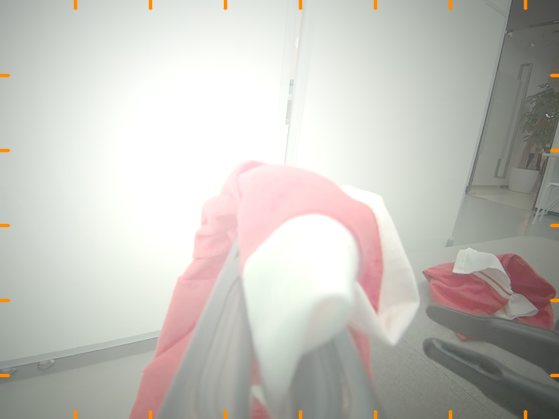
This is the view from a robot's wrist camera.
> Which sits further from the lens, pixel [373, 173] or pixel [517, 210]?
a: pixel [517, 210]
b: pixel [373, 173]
a
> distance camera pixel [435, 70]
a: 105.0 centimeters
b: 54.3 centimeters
a
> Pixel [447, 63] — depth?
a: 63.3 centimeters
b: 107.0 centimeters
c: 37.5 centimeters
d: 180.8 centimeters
b
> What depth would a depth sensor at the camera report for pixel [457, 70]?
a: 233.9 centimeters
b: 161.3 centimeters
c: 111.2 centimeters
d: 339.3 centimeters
c
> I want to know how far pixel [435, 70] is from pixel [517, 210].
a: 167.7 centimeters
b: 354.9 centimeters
b
